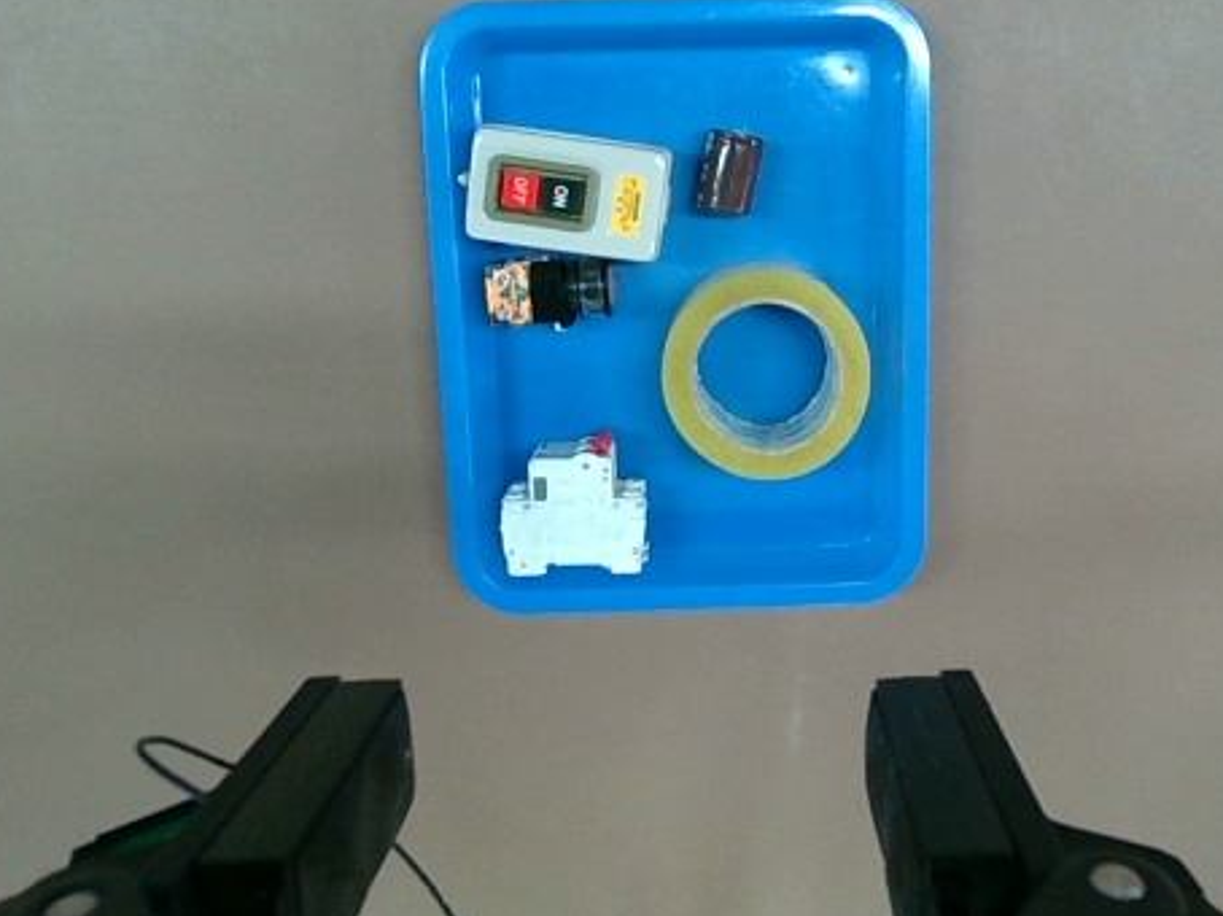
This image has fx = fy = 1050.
<question>Which of the tape or the blue tray at 814,71 would need the larger backdrop to be photographed in full?</question>
<answer>The blue tray.</answer>
<question>If the blue tray at 814,71 and the tape were each laid flat in a case, which would need the shorter case, the blue tray at 814,71 or the tape?</question>
<answer>The tape.</answer>
